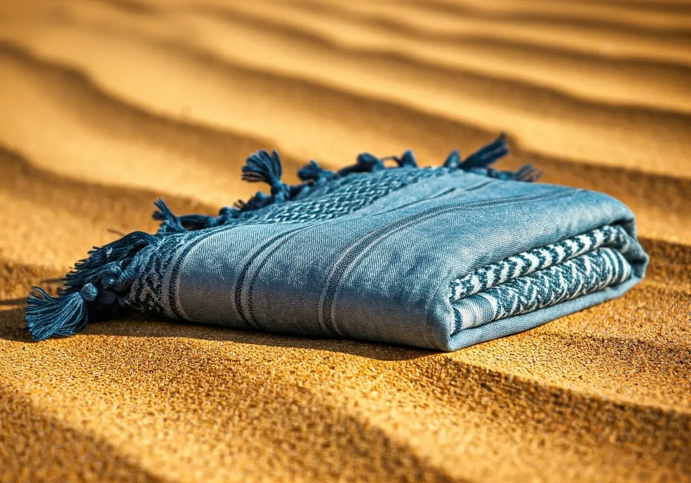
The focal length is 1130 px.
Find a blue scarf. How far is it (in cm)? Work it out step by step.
Location: (365, 256)
Opposite edges: (31, 295), (636, 236)
Apparent span = √((636 - 31)² + (295 - 236)²) = 608 px
Physical span ≈ 35.0 cm
Depth = focal length · physical span / apparent span = 1130 · 35.0 / 608 = 65.0 cm
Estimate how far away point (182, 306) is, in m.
0.650
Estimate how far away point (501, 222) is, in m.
0.649
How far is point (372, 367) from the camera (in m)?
0.594
